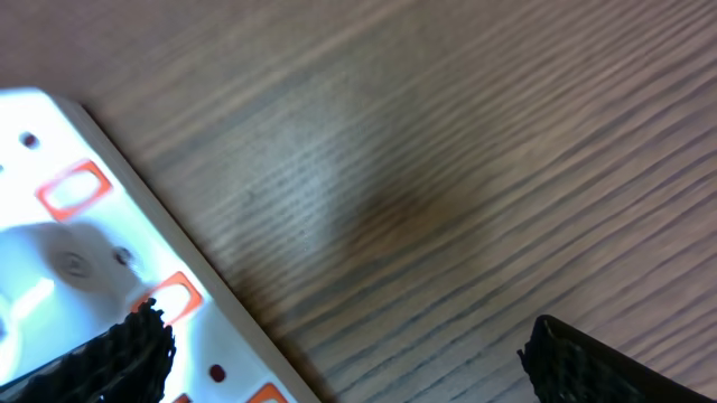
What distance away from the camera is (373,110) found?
0.157 m

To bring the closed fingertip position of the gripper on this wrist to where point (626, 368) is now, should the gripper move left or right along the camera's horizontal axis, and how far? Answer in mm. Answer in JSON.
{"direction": "right", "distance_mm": 49}

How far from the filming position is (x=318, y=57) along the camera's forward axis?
15.7 cm

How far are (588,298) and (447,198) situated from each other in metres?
0.075

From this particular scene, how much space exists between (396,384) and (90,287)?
0.396 feet

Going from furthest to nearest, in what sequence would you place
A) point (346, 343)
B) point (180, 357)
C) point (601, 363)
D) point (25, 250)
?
point (346, 343) → point (180, 357) → point (25, 250) → point (601, 363)

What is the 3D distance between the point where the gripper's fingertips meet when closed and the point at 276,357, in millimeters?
68

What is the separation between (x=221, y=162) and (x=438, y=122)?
9.5 centimetres

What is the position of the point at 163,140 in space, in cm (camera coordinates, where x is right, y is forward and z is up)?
(-8.3, 15.6, 2.6)

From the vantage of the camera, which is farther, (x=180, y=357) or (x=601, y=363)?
(x=180, y=357)

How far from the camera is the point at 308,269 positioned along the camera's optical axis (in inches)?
6.15

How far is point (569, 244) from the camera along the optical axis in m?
0.157

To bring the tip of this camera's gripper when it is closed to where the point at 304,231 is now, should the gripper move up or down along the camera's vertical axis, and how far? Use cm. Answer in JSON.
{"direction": "up", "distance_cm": 2.1}

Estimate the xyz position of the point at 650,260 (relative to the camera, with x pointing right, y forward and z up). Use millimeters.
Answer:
(128, 157, -26)

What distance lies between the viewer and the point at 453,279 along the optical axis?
156mm

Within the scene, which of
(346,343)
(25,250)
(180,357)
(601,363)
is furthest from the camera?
(346,343)

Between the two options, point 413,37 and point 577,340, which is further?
point 413,37

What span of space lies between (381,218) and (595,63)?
116 mm

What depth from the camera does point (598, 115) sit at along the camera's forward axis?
15.7 cm

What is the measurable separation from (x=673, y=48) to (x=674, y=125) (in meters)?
0.034

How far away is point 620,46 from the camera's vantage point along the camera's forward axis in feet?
0.515

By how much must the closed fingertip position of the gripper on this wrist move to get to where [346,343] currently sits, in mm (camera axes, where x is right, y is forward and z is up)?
(-3, 61, -27)

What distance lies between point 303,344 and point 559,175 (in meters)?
0.133

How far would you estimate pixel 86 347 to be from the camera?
0.231 feet

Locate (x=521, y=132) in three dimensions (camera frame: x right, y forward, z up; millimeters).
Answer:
(72, 157, 29)

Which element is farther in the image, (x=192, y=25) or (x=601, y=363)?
(x=192, y=25)

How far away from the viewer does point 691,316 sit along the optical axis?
15.7 centimetres
